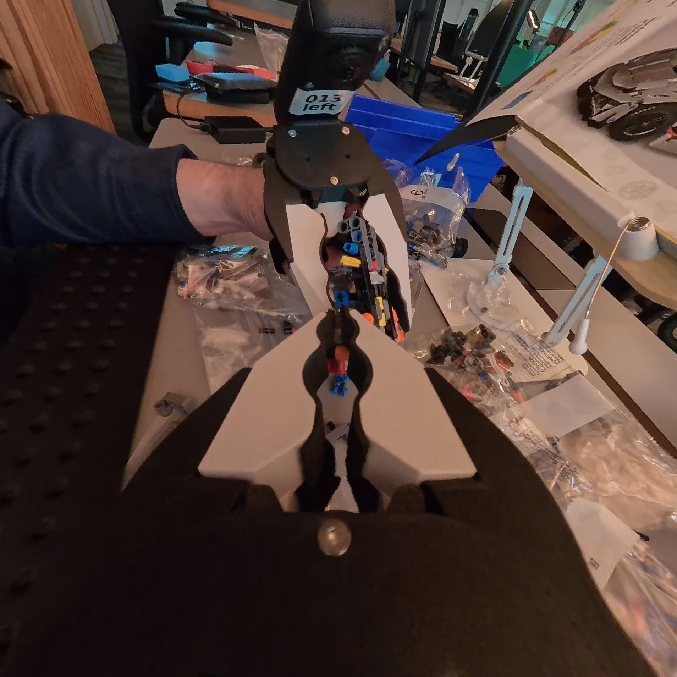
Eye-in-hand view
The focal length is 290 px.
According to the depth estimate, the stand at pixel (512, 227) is 38.1 cm from the camera.
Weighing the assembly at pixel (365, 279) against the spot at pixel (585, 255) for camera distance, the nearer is the assembly at pixel (365, 279).
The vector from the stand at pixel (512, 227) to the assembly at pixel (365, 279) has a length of 32.1 cm.
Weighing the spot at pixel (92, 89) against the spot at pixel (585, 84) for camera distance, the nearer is the spot at pixel (585, 84).
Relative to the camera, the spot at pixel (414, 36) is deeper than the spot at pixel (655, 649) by 117.7 cm.
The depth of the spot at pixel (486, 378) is 30.0 cm.
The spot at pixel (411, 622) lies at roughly 4.0 cm from the camera.
